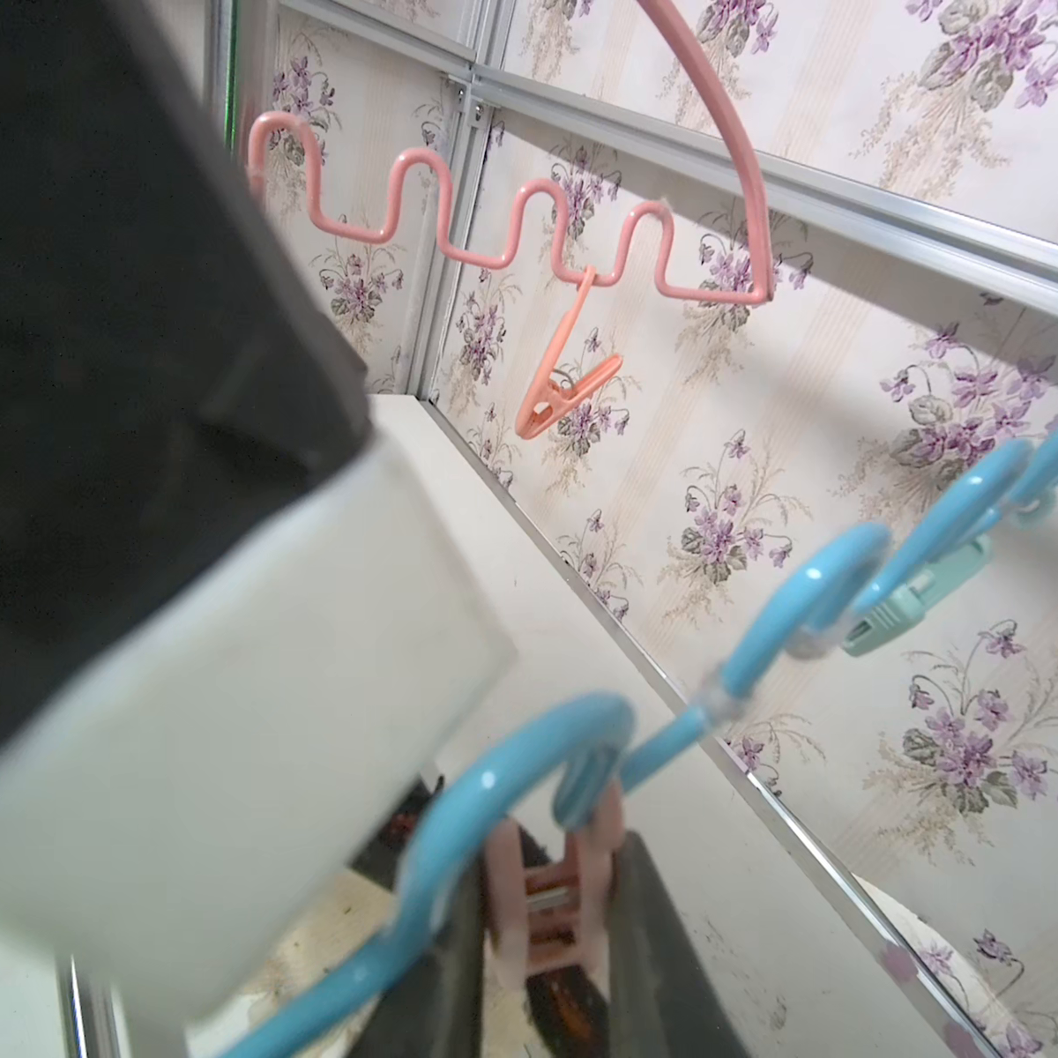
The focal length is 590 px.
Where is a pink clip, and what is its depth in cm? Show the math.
Location: (547, 905)
Edge pixels: (487, 891), (611, 880)
Span in pixels = sqrt((611 - 487)^2 + (891 - 880)^2) = 124 px
Actual span ≈ 1.8 cm
Distance from the camera = focal length * actual span / span in pixels = 590 * 1.8 / 124 = 8.6 cm
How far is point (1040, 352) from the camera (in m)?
0.376
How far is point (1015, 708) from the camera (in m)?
0.406
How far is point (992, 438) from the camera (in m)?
0.398
